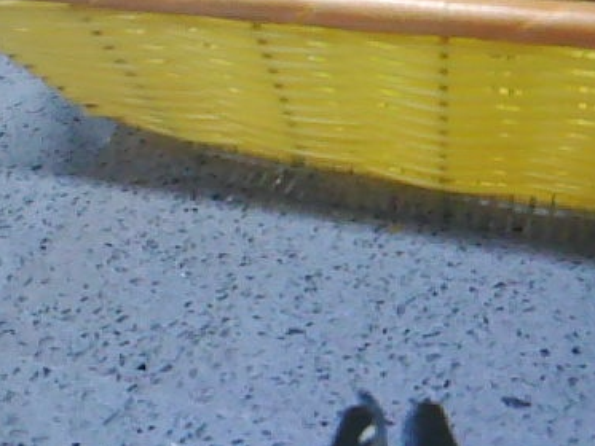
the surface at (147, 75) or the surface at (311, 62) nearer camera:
the surface at (311, 62)
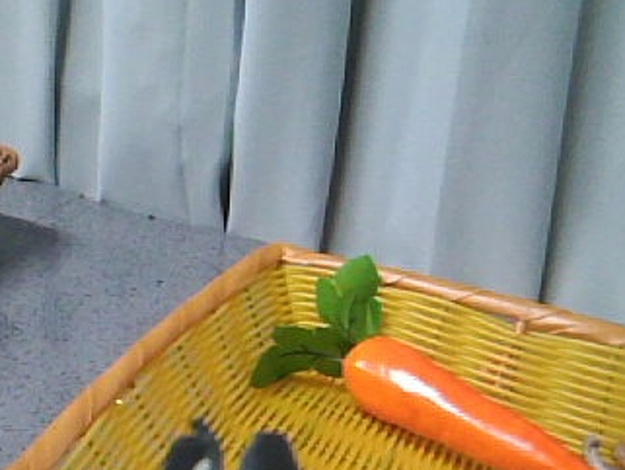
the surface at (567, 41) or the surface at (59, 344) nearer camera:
the surface at (59, 344)
